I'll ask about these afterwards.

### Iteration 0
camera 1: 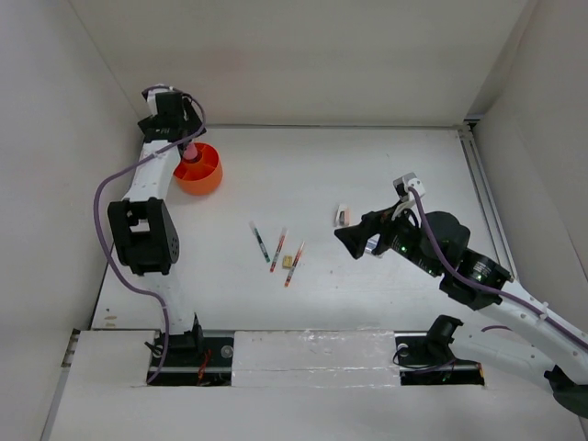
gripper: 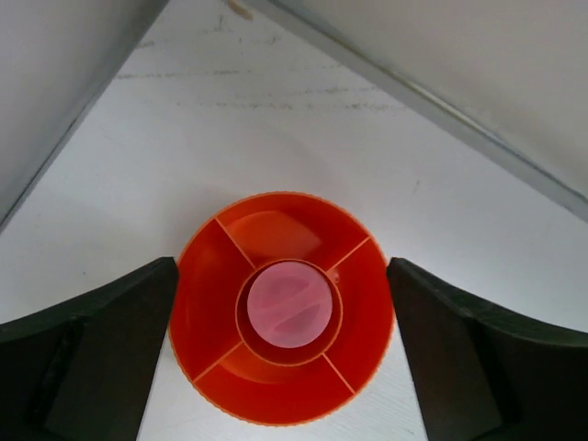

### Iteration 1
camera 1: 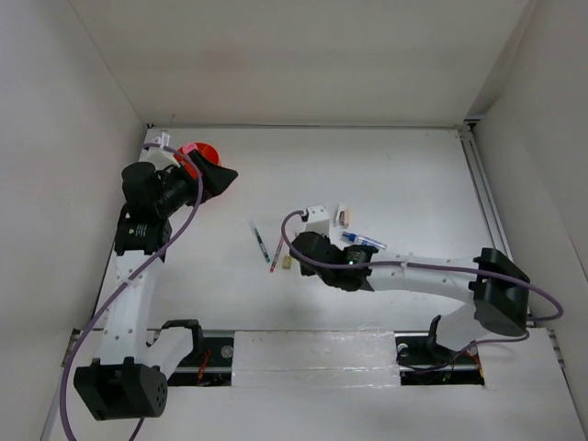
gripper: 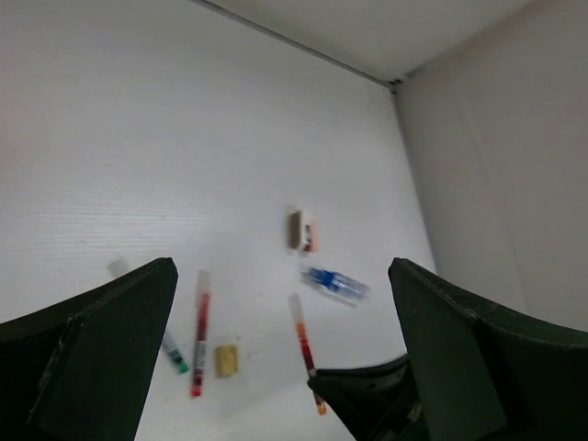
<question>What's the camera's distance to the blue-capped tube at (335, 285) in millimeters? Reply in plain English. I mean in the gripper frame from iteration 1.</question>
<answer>The blue-capped tube at (335, 285) sits about 563 mm away.</answer>
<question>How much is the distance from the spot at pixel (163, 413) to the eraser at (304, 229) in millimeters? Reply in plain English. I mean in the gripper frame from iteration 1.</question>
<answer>About 293 mm, straight-line.</answer>
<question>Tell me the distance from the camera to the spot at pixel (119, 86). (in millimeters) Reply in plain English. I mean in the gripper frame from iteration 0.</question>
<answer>321 mm.</answer>
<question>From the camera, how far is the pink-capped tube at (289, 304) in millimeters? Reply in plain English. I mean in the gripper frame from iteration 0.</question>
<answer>Its depth is about 197 mm.</answer>
